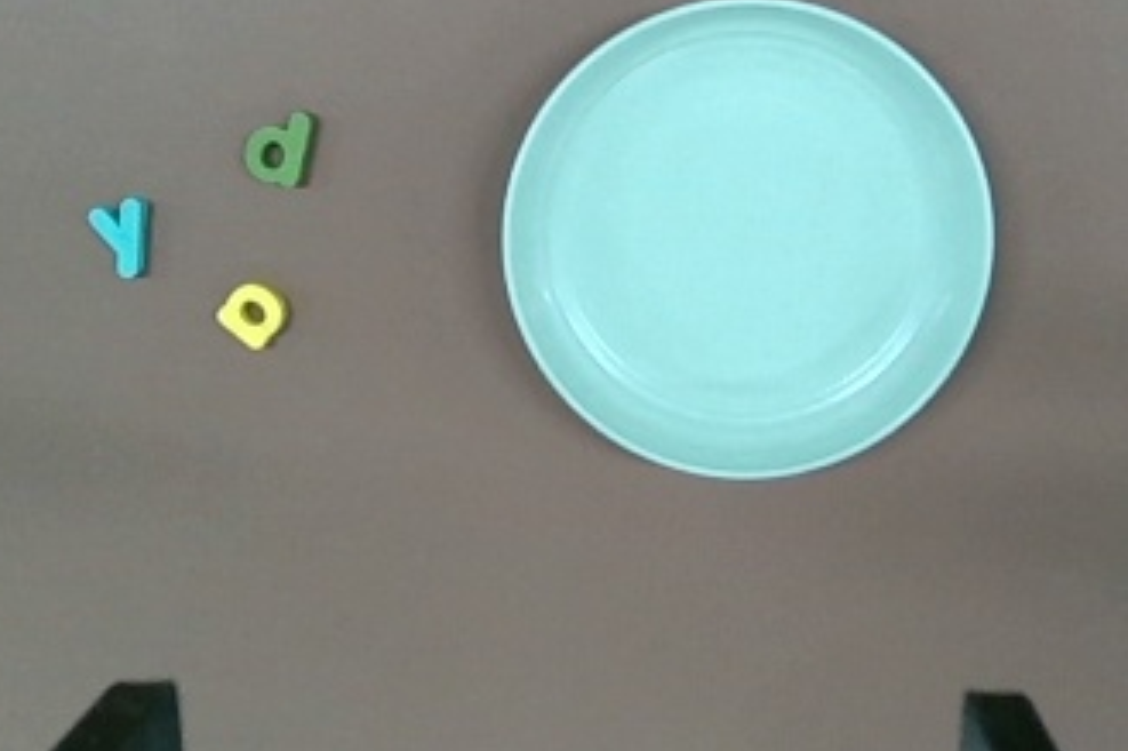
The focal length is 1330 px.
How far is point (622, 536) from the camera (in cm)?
58.9
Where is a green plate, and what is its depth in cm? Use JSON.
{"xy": [749, 238], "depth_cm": 56.0}
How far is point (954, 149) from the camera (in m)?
0.537
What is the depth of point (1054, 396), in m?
0.571
